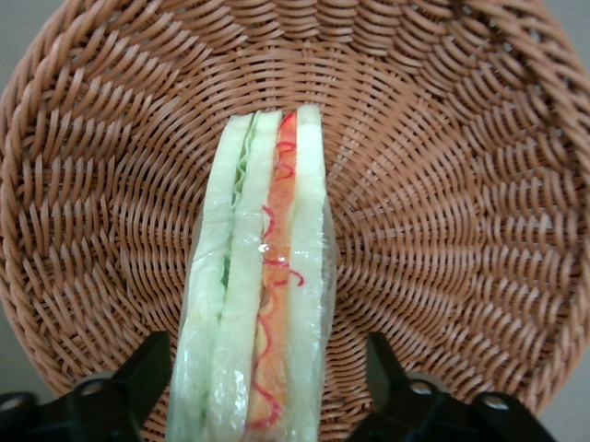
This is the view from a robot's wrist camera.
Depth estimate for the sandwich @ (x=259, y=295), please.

12.5 cm

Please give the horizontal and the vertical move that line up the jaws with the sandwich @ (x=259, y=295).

left: 0.1 cm; up: 3.4 cm

